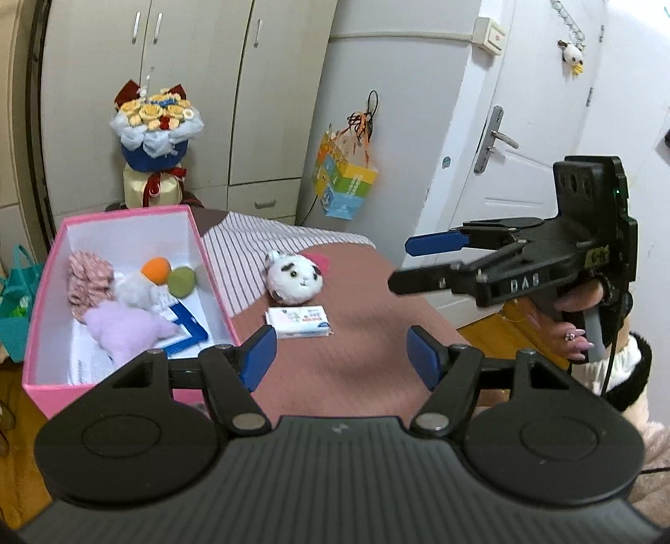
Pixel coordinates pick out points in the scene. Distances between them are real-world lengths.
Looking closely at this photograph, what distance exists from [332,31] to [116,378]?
4.567 ft

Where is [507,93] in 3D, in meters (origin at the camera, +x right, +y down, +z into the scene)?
(0.506, -0.491, 0.738)

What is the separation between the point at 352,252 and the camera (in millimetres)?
629

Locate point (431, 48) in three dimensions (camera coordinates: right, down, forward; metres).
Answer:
(0.260, -0.587, 0.701)

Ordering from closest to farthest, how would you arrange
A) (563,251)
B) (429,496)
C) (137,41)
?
(429,496) < (563,251) < (137,41)

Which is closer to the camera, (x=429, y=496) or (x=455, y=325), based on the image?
(x=429, y=496)

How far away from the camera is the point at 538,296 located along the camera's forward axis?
0.210 metres

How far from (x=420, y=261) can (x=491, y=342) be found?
2.657 ft

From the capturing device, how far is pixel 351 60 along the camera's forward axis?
0.999 m

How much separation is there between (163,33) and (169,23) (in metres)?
0.038

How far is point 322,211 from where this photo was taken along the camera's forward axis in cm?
131.5

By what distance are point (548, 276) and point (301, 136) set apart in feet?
3.975

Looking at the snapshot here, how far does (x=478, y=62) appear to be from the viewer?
2.084ft

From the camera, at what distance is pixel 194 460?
1.70 inches

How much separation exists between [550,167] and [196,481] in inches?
58.03

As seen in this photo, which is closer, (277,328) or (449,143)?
(277,328)

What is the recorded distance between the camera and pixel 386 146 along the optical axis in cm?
92.0

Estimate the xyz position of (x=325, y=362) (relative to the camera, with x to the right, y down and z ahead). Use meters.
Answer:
(-0.017, 0.132, 0.383)

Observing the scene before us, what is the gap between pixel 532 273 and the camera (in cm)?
15.4

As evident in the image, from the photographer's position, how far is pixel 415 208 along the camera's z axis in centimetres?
86.7

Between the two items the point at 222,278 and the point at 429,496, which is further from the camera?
the point at 222,278

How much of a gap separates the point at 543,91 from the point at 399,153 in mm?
605

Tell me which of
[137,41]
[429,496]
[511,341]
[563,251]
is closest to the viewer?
[429,496]
